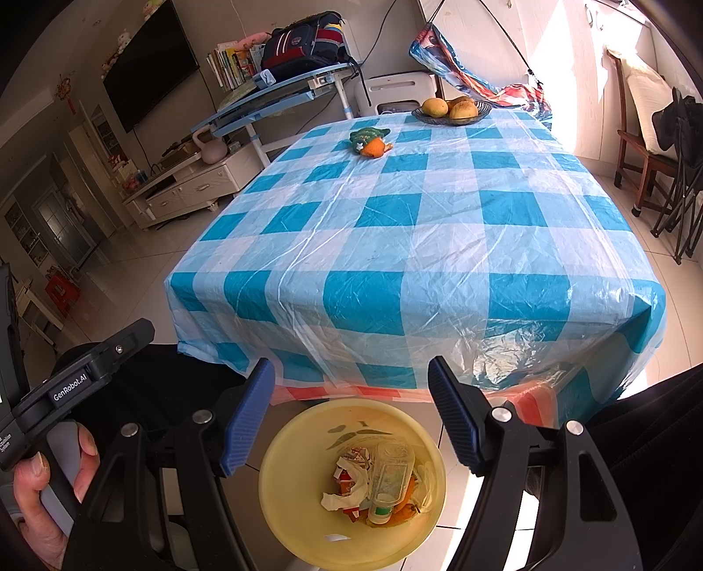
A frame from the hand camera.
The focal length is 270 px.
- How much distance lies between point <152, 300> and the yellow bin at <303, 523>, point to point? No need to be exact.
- roughly 1355 mm
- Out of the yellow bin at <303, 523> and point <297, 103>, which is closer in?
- It's the yellow bin at <303, 523>.
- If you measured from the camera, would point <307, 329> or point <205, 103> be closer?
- The closer one is point <307, 329>.
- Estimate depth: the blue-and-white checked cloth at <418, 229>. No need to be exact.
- About 203 mm from the camera.
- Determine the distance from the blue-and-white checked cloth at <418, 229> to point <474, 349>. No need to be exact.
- I get 101 mm.
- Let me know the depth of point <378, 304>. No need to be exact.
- I'd estimate 172 mm.
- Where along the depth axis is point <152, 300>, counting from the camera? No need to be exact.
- I'd estimate 1149 mm.
